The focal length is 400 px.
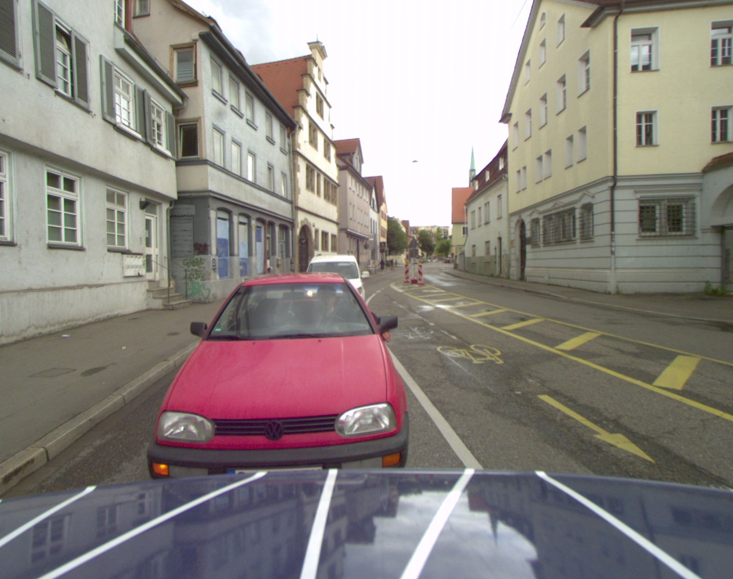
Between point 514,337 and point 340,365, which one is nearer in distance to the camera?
point 340,365

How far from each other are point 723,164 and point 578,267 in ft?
19.6

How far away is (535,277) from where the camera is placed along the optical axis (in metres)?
23.9

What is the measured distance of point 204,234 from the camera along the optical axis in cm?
1362

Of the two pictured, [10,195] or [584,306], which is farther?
[584,306]

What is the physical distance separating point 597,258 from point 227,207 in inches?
591

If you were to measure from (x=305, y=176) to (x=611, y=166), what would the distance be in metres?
16.1

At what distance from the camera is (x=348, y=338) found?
4.23 meters

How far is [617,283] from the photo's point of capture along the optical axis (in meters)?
16.4

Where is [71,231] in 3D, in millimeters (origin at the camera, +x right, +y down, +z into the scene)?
(-6589, -1282, 8375)

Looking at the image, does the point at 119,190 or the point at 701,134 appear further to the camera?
the point at 701,134

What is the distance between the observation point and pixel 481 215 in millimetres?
37199

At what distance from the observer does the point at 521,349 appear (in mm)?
7598

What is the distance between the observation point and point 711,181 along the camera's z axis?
51.5 feet

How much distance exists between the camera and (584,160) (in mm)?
18147

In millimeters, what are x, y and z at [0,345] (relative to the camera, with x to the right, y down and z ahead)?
(-6200, 949, 6360)

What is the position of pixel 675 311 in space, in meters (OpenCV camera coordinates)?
(9.08, 0.60, 12.90)

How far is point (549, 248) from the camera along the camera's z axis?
22.1 m

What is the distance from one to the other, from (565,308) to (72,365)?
44.9 ft

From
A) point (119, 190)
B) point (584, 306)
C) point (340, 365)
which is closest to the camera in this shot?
point (340, 365)

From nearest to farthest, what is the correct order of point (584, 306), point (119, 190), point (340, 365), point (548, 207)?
point (340, 365) < point (119, 190) < point (584, 306) < point (548, 207)

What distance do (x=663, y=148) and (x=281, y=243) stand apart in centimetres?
1729

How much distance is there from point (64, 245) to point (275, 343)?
7007 millimetres
